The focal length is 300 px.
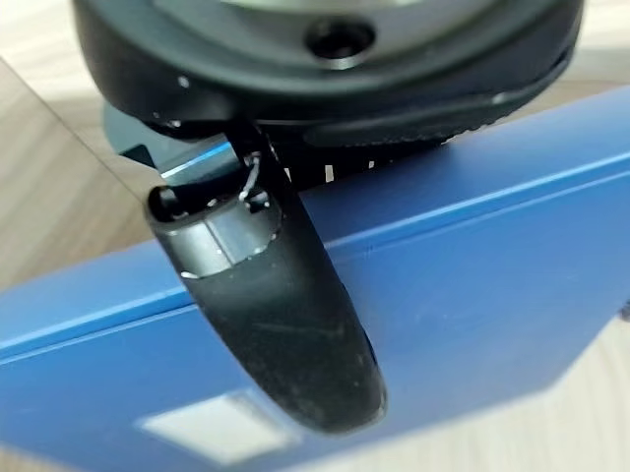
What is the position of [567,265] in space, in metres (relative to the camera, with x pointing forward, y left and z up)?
(0.107, -0.091, -0.007)

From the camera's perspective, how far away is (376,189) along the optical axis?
0.287 ft

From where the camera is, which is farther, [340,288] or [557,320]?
[557,320]

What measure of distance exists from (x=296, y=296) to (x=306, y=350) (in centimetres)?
1.6

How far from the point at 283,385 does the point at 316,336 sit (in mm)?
19

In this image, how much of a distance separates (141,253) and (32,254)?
30.5 centimetres

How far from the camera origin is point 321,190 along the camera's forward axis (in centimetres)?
9.3

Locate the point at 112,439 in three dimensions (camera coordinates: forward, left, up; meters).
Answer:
(0.144, 0.098, -0.094)

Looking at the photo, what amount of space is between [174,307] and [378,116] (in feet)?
0.23

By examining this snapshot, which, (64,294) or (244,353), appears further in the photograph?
(64,294)

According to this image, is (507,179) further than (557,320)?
No

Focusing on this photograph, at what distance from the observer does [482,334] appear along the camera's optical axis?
14.2cm

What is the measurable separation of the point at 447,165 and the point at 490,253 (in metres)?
0.03

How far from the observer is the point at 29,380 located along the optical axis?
0.307ft

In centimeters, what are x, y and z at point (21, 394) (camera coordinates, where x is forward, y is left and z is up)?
(9.9, 9.9, -5.0)

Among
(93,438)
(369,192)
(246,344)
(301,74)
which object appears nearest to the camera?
(301,74)

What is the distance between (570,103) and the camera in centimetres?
9.3

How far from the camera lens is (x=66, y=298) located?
0.294ft

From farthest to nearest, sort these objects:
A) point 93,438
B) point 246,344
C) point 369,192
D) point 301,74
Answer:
point 93,438, point 369,192, point 246,344, point 301,74

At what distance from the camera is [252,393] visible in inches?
5.49

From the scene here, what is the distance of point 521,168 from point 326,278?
0.06m

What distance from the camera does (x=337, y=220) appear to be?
0.08m

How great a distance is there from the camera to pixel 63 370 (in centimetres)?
9.3
